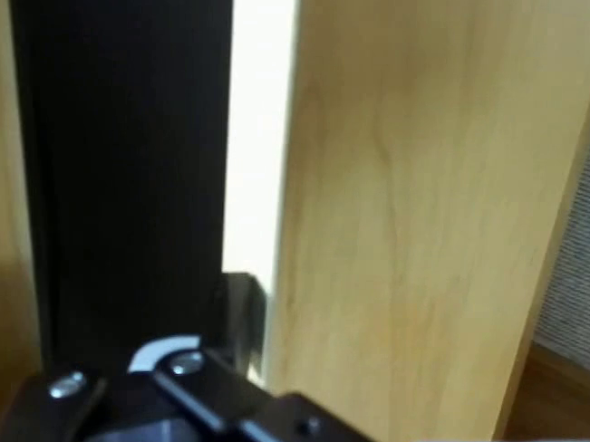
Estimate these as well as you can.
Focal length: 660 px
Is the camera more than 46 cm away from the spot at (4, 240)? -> No.
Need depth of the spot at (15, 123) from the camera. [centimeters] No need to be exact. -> About 21 cm.
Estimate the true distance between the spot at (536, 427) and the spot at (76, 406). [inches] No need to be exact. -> 39 in
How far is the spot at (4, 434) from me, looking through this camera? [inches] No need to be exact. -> It's about 4 in away.
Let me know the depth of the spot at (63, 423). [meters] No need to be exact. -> 0.10 m from the camera.
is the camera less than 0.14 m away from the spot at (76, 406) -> Yes.
